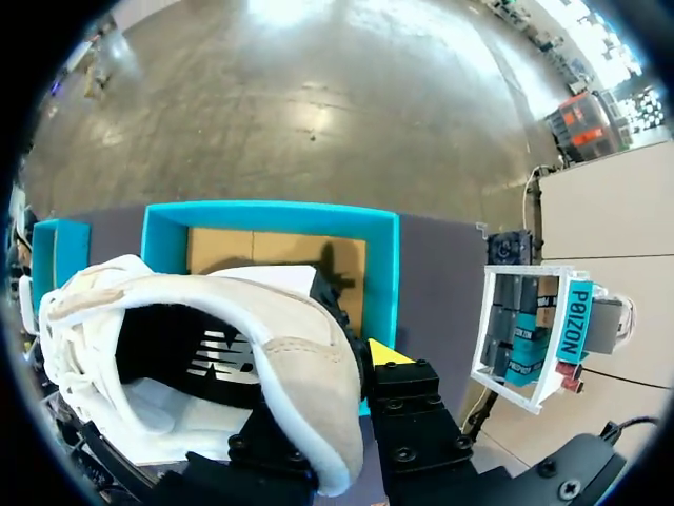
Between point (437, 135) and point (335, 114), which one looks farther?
point (437, 135)

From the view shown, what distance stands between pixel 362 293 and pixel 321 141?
111.1 cm

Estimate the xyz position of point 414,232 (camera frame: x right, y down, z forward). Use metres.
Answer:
(0.131, -0.056, 0.451)

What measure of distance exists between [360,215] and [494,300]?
136.2cm

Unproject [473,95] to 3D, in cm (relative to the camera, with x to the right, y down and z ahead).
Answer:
(122.6, -165.4, 152.9)

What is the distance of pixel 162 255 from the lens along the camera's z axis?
0.858ft

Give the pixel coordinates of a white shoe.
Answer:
(306, 349)

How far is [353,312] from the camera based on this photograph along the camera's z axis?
1.356 ft

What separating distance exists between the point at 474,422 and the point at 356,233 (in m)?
2.217

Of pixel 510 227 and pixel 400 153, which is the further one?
pixel 510 227

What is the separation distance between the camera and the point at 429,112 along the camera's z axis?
4.528ft

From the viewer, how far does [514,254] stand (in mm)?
1168

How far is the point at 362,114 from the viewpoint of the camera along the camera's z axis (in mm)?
1258

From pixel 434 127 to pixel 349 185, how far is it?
0.876 m

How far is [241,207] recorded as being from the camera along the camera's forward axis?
0.820 feet

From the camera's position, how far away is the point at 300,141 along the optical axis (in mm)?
1166

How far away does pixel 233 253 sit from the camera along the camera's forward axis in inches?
14.40

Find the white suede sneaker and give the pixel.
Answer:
(285,337)

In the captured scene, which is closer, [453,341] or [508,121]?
[453,341]
